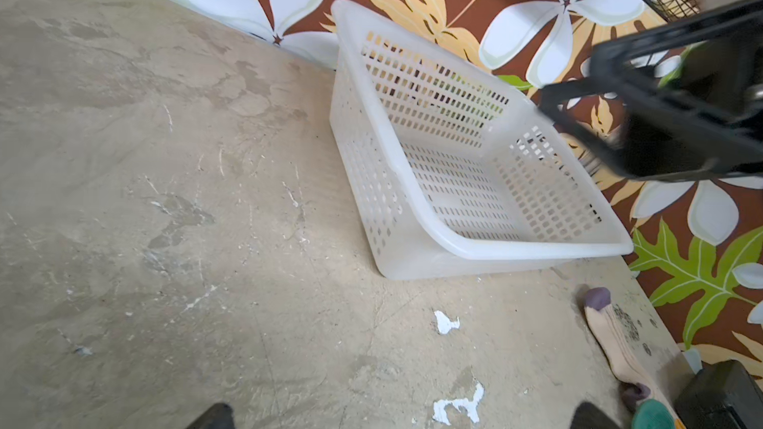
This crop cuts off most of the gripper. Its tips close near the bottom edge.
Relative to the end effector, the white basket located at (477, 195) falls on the right.
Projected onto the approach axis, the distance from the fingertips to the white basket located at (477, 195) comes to 37.7 cm.
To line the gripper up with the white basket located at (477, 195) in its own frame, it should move 9.6 cm to the right and 8.5 cm down.
